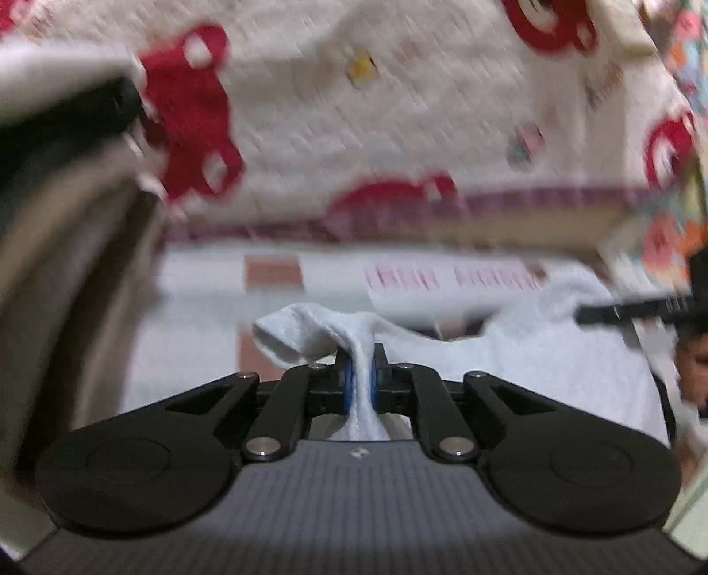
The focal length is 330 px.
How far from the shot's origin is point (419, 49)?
319 millimetres

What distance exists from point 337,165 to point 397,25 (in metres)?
0.191

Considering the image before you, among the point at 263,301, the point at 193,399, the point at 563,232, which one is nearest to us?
the point at 193,399

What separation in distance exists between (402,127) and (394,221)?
13.1 centimetres

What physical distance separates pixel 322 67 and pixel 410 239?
26.1cm

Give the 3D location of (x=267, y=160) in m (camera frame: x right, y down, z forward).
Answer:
(-0.108, -0.142, 0.367)

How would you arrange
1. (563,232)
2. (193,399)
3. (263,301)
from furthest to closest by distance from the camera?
1. (563,232)
2. (263,301)
3. (193,399)

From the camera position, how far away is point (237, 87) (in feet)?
1.014

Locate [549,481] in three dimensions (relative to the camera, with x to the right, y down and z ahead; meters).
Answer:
(0.036, 0.038, 0.047)

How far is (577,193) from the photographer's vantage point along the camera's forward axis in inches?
18.15

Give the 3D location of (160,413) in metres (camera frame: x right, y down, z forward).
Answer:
(-0.047, 0.032, 0.065)

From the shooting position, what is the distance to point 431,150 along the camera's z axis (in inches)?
15.64

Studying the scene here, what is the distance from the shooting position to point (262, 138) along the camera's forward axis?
35.0 cm

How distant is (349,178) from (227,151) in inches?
6.07

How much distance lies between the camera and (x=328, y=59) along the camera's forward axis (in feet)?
1.022

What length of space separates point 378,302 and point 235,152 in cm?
24.1

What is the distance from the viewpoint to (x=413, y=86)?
346 millimetres

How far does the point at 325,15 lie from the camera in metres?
0.277

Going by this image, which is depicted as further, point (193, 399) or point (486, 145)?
point (486, 145)

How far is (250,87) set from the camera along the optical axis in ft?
1.023

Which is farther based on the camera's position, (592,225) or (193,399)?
(592,225)

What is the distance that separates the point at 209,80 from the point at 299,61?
0.102 metres

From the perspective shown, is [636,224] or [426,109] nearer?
[426,109]
